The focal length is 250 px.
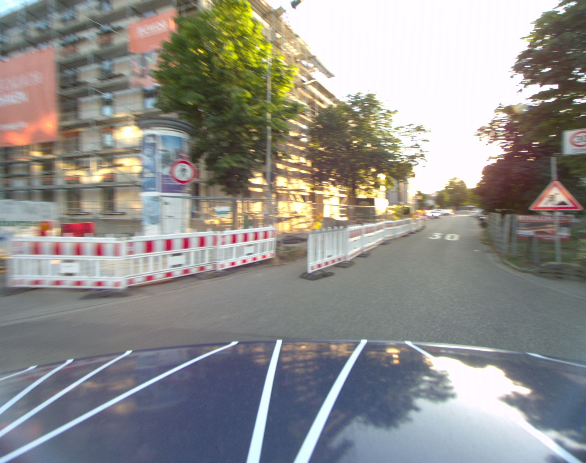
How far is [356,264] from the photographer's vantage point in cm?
872

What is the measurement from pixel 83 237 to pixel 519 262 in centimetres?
1631

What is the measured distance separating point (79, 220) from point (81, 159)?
4.25 meters

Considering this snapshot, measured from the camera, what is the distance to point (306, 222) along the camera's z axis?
19453mm

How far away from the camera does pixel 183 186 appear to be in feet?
19.2

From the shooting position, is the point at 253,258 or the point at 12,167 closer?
the point at 253,258

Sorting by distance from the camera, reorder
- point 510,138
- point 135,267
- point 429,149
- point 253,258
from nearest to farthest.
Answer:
point 135,267 → point 253,258 → point 510,138 → point 429,149

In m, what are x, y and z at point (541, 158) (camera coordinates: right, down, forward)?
(11.03, -3.29, 11.62)

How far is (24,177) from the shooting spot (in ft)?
58.0

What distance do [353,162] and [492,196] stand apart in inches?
312

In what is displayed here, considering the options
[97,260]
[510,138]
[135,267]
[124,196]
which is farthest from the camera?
[124,196]

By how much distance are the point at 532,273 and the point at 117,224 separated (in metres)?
19.9

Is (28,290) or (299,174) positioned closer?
(28,290)

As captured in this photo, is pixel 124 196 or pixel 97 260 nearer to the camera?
pixel 97 260

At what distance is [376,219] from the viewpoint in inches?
784

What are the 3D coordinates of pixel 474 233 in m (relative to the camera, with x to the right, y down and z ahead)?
(14.31, 0.08, 20.78)

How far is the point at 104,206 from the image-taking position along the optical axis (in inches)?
624

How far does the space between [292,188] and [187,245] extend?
4.79 metres

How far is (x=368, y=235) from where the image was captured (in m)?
10.3

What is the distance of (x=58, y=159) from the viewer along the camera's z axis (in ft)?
49.0

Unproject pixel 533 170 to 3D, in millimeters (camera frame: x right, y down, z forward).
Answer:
(10278, -2656, 11203)

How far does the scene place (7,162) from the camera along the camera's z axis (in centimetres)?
1646

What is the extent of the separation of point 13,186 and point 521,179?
33869mm
